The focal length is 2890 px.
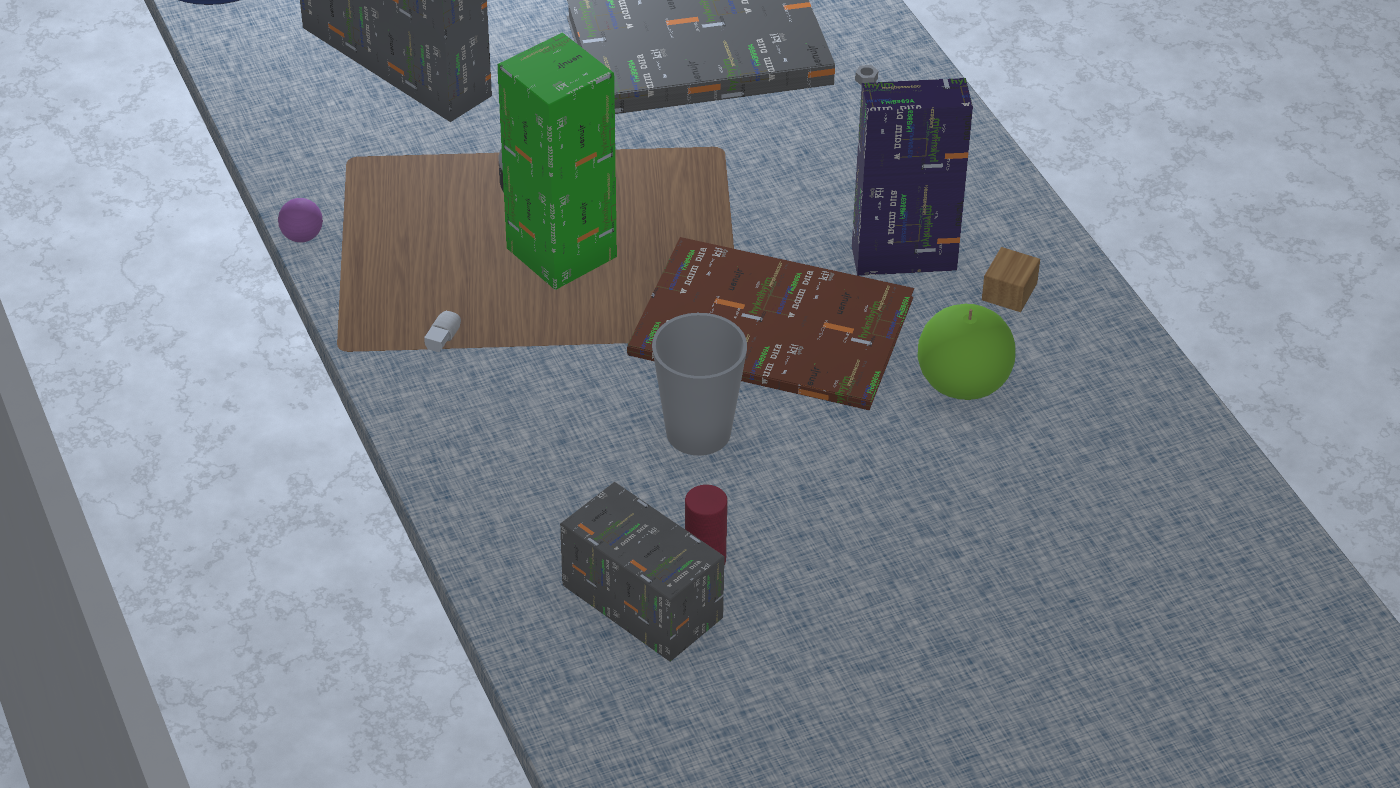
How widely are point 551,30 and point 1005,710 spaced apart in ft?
3.040

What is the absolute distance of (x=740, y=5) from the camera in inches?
110.43

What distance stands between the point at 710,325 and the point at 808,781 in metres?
0.417

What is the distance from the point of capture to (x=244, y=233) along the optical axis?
11.619 ft

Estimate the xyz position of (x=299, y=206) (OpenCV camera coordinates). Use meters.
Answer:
(-0.356, -0.167, 2.566)

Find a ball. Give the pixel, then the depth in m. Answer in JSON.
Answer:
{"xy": [300, 220], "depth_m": 2.563}

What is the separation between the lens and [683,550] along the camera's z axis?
2231 mm

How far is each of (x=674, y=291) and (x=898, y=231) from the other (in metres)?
0.204

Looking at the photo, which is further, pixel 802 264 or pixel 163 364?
pixel 163 364

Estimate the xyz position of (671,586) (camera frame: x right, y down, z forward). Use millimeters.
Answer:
(-22, 147, 2205)

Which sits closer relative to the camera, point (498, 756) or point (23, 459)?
point (23, 459)

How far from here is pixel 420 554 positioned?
2349 millimetres

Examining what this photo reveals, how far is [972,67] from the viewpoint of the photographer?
149.11 inches

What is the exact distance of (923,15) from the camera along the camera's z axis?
3.866m

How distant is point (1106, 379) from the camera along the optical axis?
247.6cm

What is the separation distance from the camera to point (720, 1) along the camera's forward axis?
280.9 cm

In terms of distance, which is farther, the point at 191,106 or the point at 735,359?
the point at 191,106

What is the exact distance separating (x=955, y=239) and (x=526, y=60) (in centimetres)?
41.3

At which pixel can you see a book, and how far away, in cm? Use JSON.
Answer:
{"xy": [702, 48], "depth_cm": 275.6}
